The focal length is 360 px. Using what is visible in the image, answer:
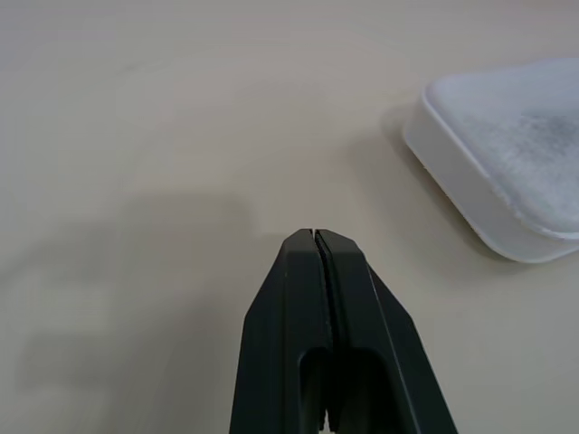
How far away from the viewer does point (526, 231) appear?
11.1cm

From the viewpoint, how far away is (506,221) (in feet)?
0.379

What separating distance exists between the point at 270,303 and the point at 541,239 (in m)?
0.094

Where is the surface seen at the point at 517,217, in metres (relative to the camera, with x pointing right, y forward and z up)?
(0.072, 0.111, 0.000)

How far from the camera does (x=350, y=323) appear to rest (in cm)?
5.9

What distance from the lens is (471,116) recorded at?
0.129 meters

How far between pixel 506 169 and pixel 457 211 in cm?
2.7

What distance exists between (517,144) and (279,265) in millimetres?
100

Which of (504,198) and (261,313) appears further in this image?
(504,198)

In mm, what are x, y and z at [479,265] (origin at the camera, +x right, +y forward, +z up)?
(67, 125, -17)

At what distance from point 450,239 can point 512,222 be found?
22mm

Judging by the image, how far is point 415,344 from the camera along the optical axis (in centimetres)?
6.0

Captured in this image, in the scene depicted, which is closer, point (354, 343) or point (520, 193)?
point (354, 343)

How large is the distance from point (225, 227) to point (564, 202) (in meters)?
0.109

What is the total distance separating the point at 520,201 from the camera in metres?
0.110

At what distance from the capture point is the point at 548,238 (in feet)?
0.357

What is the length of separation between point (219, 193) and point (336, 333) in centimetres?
8.7

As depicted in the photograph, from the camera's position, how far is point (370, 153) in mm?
154

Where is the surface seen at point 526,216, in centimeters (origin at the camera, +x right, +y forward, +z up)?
(7.3, 10.9, 0.1)

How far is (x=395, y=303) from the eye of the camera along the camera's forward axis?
67 mm
